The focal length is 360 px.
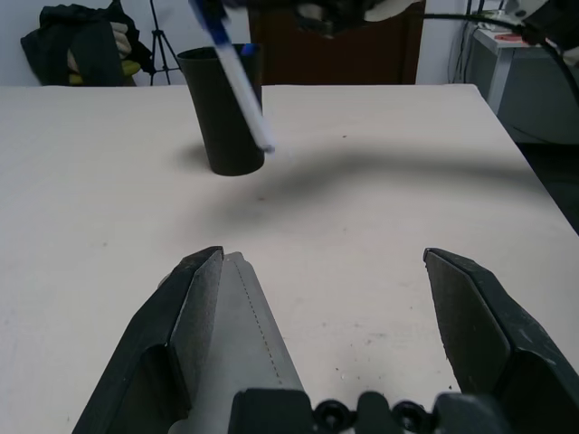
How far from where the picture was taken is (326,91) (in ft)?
2.031

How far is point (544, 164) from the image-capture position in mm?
1826

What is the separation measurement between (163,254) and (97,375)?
0.100 meters

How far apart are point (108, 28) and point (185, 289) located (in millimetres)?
1739

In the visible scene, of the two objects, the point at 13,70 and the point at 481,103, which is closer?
the point at 481,103

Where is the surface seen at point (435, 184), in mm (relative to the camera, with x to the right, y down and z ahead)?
(135, -34, 328)

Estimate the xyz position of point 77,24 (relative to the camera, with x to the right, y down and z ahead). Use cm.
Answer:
(-86.1, -79.9, 141.6)

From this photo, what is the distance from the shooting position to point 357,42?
1.838 m

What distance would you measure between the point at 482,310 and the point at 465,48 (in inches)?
79.06

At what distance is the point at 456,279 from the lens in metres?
0.099

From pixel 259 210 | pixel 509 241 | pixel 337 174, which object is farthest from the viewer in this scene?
pixel 337 174

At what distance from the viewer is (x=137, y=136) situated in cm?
49.0

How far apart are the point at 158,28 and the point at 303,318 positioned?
93.52 inches

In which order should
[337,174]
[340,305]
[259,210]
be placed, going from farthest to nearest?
[337,174] → [259,210] → [340,305]

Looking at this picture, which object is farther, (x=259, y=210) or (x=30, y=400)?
(x=259, y=210)

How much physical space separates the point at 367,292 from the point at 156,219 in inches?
7.63

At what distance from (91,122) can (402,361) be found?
579 mm

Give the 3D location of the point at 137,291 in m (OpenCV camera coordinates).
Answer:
(-0.103, 0.047, 0.238)

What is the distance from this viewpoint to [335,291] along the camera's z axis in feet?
0.744

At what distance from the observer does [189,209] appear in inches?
12.66

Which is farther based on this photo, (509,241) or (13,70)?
(13,70)

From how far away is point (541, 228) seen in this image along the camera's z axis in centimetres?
26.3

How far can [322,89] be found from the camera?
0.633 m
